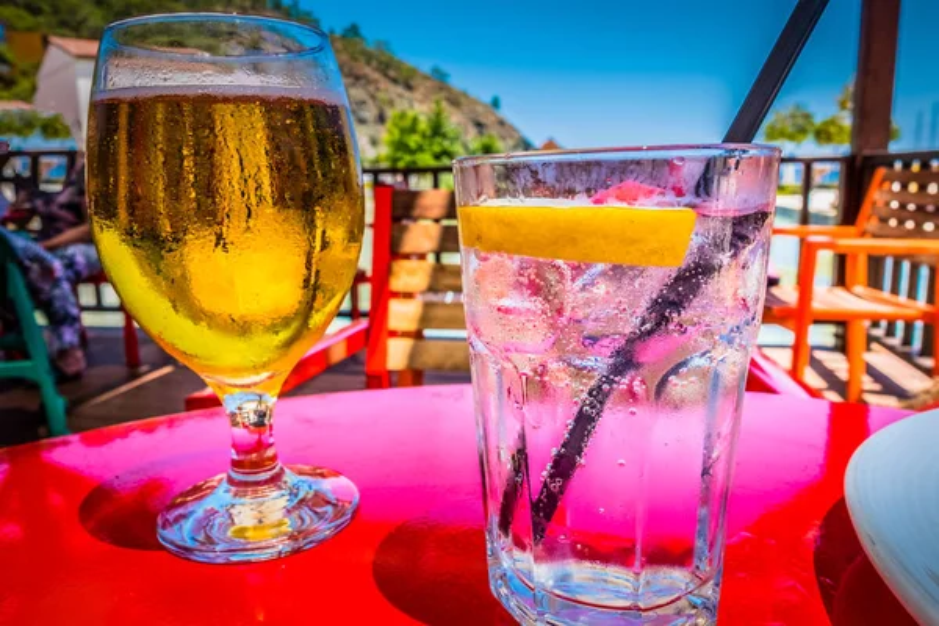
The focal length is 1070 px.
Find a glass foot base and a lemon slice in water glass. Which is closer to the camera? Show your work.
Glass foot base: pixel (257, 515), depth ≈ 33.0 cm
Lemon slice in water glass: pixel (581, 233), depth ≈ 26.4 cm
Comparison: 26.4 < 33.0
Closer: lemon slice in water glass
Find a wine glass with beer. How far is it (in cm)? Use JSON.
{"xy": [229, 244], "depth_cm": 31.3}
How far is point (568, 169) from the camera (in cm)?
26.4
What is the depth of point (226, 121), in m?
0.31
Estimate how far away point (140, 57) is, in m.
0.32
